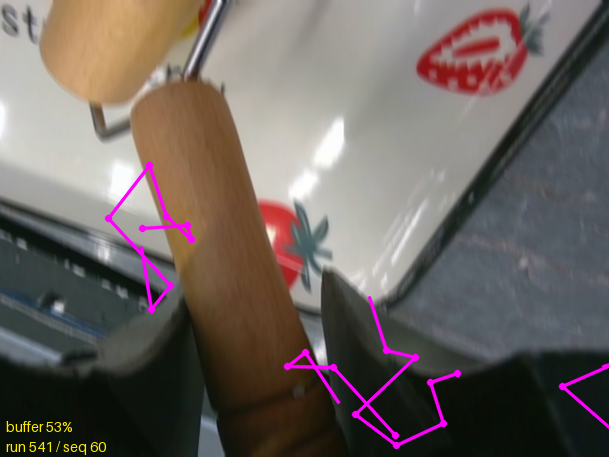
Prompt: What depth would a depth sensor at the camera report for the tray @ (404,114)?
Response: 18.4 cm.

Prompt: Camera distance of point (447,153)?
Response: 19.2 cm.

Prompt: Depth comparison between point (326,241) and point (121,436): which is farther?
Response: Point (326,241).

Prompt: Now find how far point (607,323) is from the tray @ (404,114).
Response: 17.4 cm.

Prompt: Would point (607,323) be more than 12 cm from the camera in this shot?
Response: Yes.

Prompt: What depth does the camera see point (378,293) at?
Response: 24.7 cm.

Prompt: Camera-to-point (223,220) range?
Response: 10.6 cm.

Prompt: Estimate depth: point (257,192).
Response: 21.6 cm.

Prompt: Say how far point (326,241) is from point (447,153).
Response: 7.7 cm.

